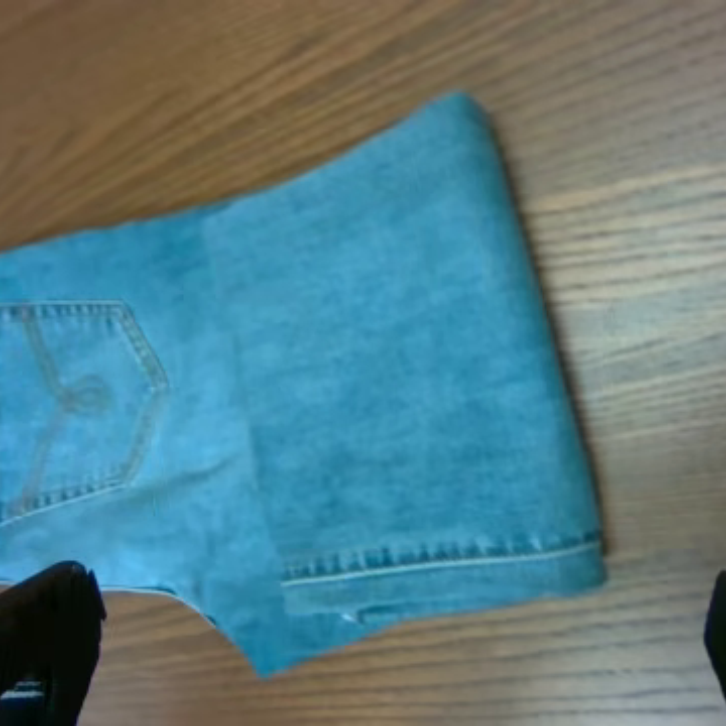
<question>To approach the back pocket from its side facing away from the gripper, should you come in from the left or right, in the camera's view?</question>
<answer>Left</answer>
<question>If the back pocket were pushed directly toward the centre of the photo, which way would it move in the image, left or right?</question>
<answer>Right</answer>
